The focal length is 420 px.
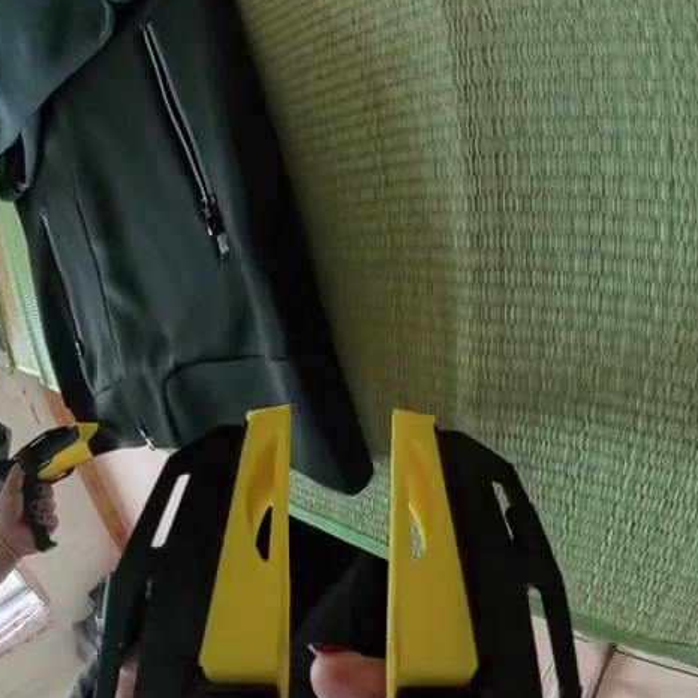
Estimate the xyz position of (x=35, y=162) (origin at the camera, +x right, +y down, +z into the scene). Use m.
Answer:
(-0.382, -0.250, 0.424)

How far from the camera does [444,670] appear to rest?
0.053m

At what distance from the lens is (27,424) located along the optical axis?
3027mm

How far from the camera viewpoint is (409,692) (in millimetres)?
51

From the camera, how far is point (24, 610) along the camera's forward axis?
3.033 meters

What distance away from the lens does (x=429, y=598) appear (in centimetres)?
6.5

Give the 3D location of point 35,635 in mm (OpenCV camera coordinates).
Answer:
(-3363, 2827, 3003)

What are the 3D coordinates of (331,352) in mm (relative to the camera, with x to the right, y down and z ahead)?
(-10, 2, 238)

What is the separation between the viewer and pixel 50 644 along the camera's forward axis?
3115 mm

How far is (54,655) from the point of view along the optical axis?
3.129m

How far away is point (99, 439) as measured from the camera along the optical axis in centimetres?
50.4

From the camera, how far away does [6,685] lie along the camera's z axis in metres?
2.647
